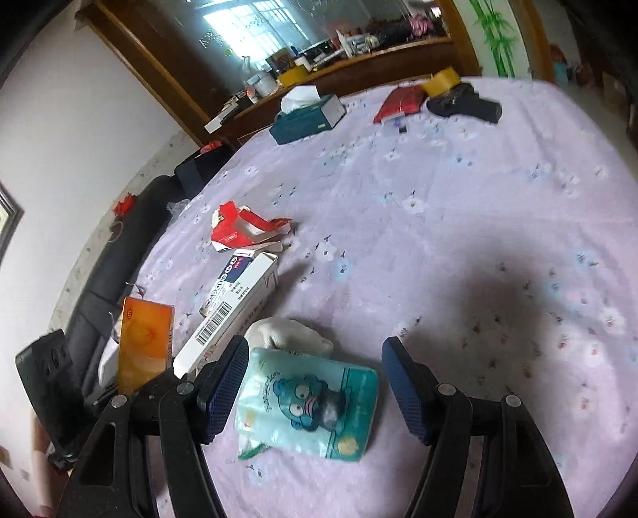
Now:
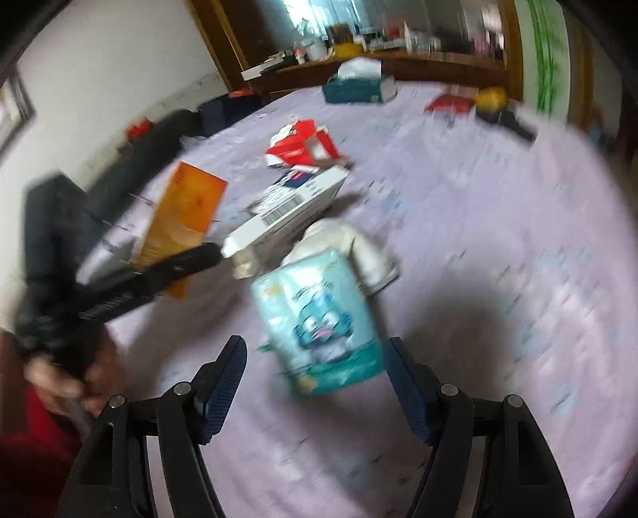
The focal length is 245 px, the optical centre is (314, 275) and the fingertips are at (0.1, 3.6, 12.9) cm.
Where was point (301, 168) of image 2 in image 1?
[241, 252]
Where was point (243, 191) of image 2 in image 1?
[207, 276]
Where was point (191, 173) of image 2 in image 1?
[138, 307]
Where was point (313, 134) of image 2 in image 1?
[237, 216]
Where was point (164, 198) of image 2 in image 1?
[122, 333]
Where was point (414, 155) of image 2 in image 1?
[362, 190]
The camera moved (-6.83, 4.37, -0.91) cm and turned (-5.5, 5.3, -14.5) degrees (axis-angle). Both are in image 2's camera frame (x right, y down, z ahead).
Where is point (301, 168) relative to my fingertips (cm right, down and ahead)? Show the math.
In image 1: (241, 252)
Lens distortion: small
Corrected for the turn = (241, 252) rotated by (5.5, -5.3, 14.5) degrees = (226, 206)
Parallax in x = 226 - 301 = -75 px
Pixels from centre = 226 - 314 = -88 px
Depth = (focal length × move right - pixels from centre × move ahead) / parallax = (245 × (-6.83) - (-88) × (-0.91)) / (-75) = (-1673.35 - 80.08) / (-75) = -1753.43 / (-75) = 23.4 cm
Right of the camera ≈ -1.4 cm
Down from the camera ≈ -10.9 cm
From the fingertips = (right, down, depth) - fingertips = (-1.4, -10.9, 23.4) - (0.1, 3.6, 12.9) = (-1.5, -14.5, 10.5) cm
Is that point where the fingertips would close? no
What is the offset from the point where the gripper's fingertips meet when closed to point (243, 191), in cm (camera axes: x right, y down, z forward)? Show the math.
In image 1: (207, 276)
Lens distortion: small
Corrected for the turn = (207, 276) rotated by (5.5, -5.3, 14.5) degrees = (184, 221)
Parallax in x = 184 - 243 = -59 px
Pixels from centre = 184 - 314 = -130 px
Depth = (focal length × move right - pixels from centre × move ahead) / parallax = (245 × (-6.83) - (-130) × (-0.91)) / (-59) = (-1673.35 - 118.3) / (-59) = -1791.65 / (-59) = 30.4 cm
Right of the camera ≈ -9.5 cm
Down from the camera ≈ -11.2 cm
From the fingertips = (right, down, depth) - fingertips = (-9.5, -11.2, 30.4) - (0.1, 3.6, 12.9) = (-9.6, -14.8, 17.5) cm
Is that point where the fingertips would close? no
